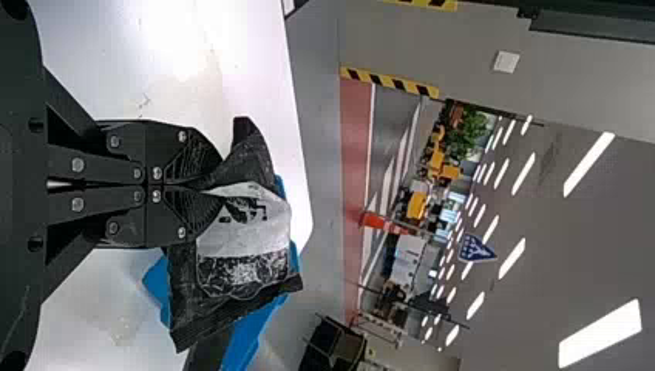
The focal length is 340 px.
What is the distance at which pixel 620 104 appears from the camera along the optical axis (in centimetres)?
196.9

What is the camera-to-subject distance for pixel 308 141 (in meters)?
2.637

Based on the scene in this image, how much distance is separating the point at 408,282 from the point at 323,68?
6.848m

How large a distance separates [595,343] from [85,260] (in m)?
3.781

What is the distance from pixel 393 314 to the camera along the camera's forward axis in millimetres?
8035

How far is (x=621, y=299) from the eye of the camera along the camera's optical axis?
2893mm

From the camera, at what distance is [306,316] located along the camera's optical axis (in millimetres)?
4178

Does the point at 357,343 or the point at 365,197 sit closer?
the point at 357,343

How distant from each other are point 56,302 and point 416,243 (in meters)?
8.259

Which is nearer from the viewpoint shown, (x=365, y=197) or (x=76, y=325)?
(x=76, y=325)

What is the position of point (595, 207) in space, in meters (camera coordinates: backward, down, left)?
(-3.748, 0.268, -3.032)

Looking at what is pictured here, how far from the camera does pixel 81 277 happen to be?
329 millimetres

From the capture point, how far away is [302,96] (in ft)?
7.567

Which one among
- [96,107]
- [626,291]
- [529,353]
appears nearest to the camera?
[96,107]

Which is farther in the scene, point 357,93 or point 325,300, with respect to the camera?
point 325,300

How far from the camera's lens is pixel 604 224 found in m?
3.466

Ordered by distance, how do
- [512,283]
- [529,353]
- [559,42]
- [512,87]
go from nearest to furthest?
[559,42], [512,87], [529,353], [512,283]

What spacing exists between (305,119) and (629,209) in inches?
125.61

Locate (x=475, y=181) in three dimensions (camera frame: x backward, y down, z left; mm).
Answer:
(-9610, -77, -4241)

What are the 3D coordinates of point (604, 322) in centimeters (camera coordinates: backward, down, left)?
(-280.4, 117.0, -234.4)

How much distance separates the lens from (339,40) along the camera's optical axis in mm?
2525

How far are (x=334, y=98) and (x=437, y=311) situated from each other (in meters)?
6.728

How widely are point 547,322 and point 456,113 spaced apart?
7044mm
